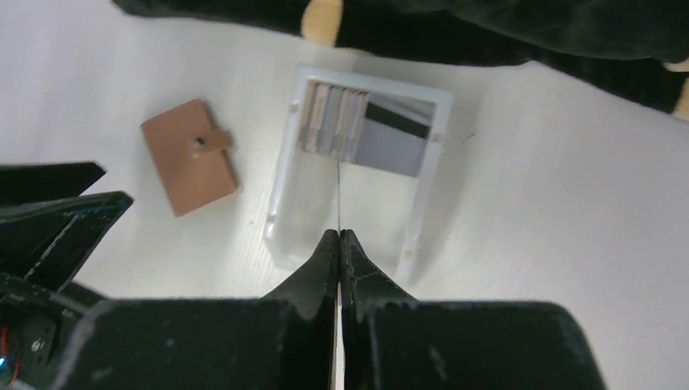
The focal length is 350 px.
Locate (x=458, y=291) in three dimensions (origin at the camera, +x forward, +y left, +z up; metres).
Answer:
(0.336, -0.111, -0.091)

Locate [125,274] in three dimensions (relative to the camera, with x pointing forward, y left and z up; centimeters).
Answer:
(40.5, 25.2, -9.1)

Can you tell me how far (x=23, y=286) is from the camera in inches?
8.61

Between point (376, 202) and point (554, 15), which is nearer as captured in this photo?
point (554, 15)

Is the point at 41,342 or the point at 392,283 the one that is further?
the point at 41,342

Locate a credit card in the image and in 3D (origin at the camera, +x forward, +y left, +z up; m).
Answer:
(337, 195), at (0.351, 0.005, 0.001)

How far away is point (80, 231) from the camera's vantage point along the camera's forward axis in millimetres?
243

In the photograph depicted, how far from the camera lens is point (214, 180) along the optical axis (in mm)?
359

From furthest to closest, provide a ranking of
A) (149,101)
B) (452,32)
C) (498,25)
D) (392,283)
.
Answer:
(149,101)
(452,32)
(498,25)
(392,283)

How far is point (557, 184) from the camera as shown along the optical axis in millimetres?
312

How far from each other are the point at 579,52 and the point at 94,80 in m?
0.473

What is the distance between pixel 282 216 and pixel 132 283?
0.242 meters

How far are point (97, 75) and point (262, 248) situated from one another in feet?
0.886

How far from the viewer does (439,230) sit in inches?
13.21

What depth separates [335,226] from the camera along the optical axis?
355 mm

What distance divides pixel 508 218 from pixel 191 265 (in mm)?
332

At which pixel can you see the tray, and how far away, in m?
(280, 203), 0.281 m

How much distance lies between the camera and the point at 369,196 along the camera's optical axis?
345 mm

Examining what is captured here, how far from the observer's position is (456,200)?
1.083 ft
